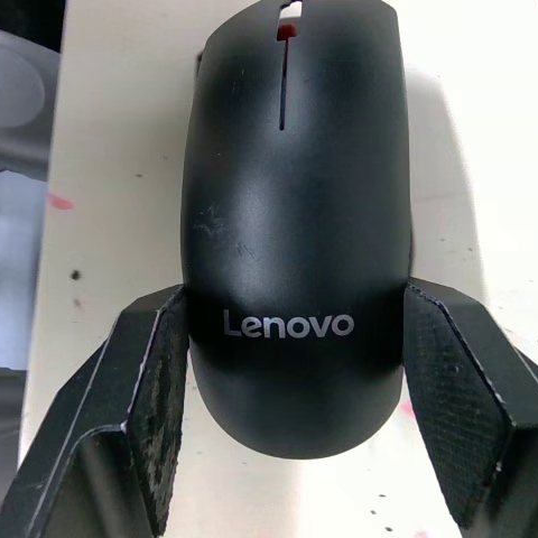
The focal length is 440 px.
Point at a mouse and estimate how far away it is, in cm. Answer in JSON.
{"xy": [297, 204], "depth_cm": 8.9}
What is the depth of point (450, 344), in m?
0.07
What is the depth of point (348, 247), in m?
0.09
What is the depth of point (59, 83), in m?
0.15
